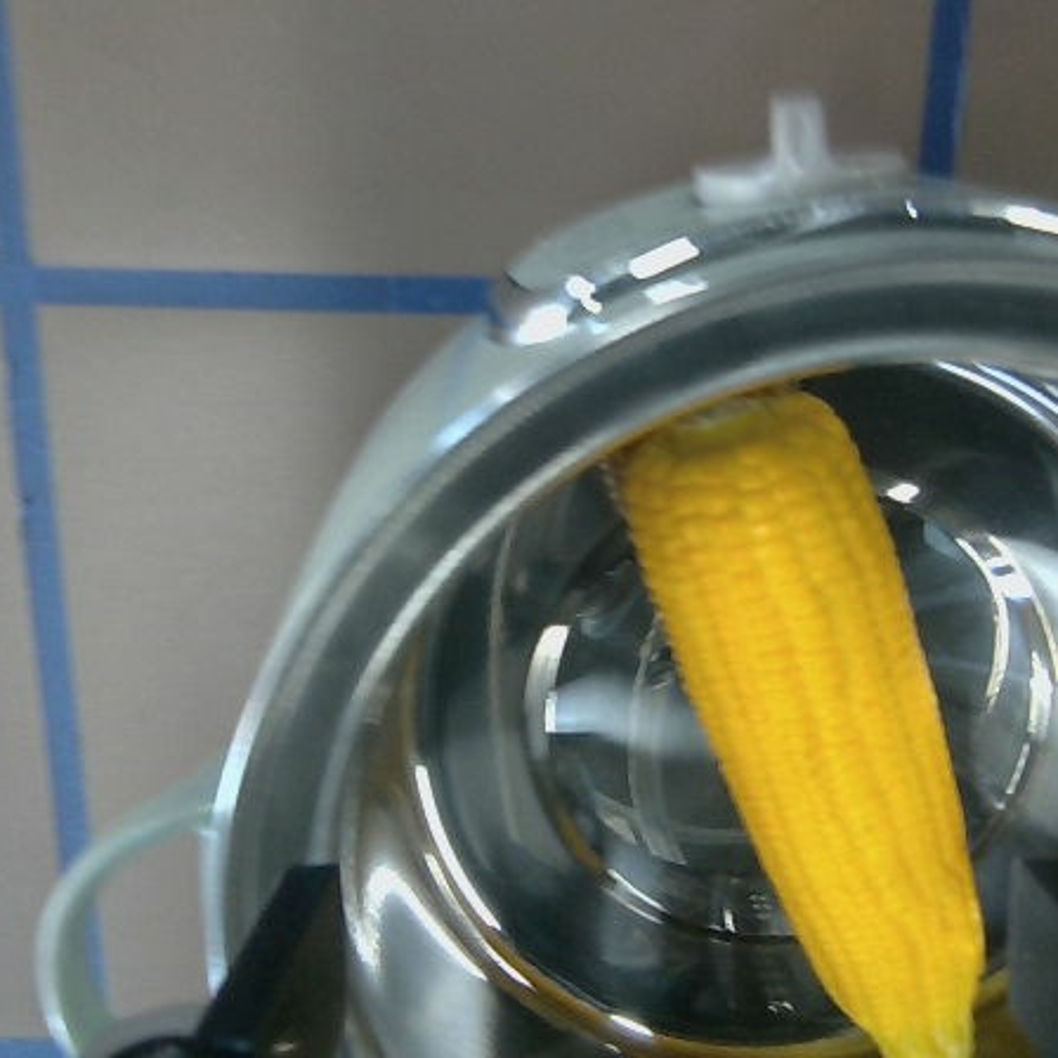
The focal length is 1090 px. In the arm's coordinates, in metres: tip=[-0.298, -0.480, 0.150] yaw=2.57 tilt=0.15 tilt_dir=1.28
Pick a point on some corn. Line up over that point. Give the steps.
Corn: at (761, 539)
Going straight down, the gripper lands at: (616, 629)
Offset right in the picture: about 0.023 m
Offset up in the picture: about 0.036 m
Picture right, in the arm's axes = (cos(yaw), sin(yaw)) = (cos(2.57), sin(2.57)) = (-0.841, 0.541)
Picture up, in the arm's axes = (-sin(yaw), cos(yaw)) = (-0.541, -0.841)
Move = offset right * picture right + offset up * picture up = 0.023 * (-0.841, 0.541) + 0.036 * (-0.541, -0.841) = (-0.039, -0.018) m
Target = tip + move = (-0.298, -0.480) + (-0.039, -0.018) = (-0.337, -0.498) m
Length of the move = sqrt((-0.039)^2 + (-0.018)^2) = 0.043 m
Lined up already (within 0.02 m)? 0.043 >= 0.02, so no
